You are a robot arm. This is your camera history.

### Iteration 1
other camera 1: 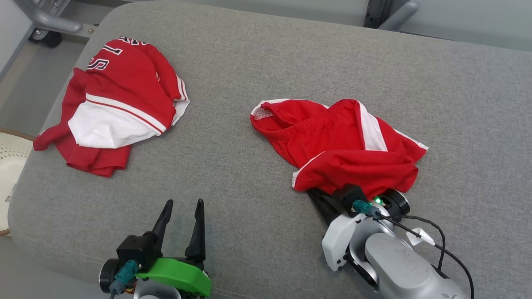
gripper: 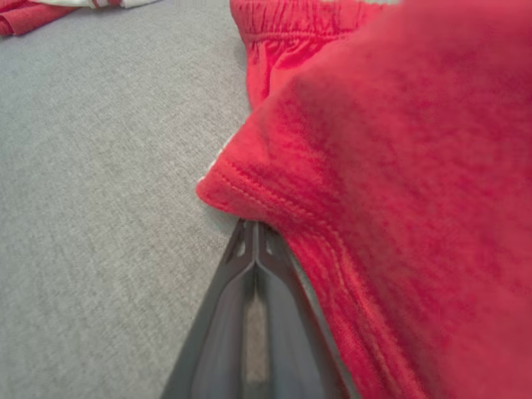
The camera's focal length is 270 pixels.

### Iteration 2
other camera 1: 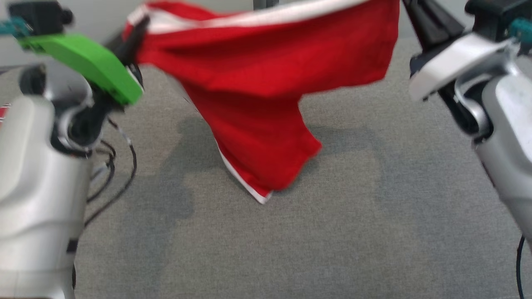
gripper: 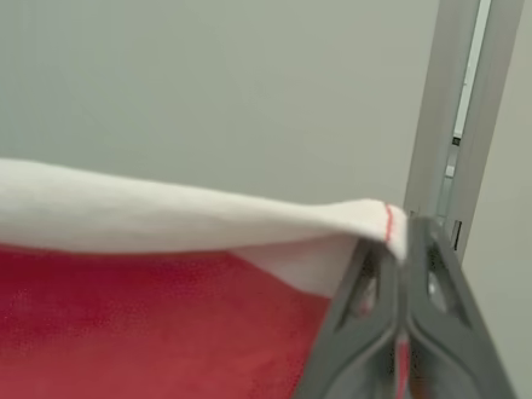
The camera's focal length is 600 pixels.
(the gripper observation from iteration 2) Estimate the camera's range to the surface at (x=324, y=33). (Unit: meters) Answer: 0.621
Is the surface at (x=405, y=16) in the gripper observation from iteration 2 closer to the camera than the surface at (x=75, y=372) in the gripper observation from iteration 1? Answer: No
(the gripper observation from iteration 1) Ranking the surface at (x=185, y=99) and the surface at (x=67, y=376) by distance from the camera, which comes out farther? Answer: surface at (x=185, y=99)
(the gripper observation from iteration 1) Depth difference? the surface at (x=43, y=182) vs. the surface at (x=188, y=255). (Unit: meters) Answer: 0.027
